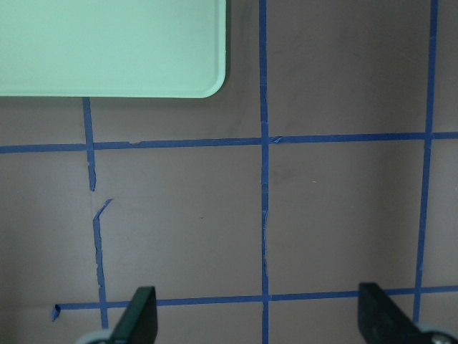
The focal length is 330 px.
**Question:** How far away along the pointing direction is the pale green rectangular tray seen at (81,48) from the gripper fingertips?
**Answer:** Close to 29.8 centimetres.

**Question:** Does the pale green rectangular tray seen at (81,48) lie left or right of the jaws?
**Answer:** I'd say left.

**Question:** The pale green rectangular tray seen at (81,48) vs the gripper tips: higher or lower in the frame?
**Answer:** In the frame, the pale green rectangular tray seen at (81,48) appears higher than the gripper tips.

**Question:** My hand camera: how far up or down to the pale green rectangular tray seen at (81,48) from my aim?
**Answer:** Move 19.3 centimetres up.

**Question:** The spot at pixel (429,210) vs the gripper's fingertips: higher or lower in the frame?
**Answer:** In the frame, the spot at pixel (429,210) appears higher than the gripper's fingertips.

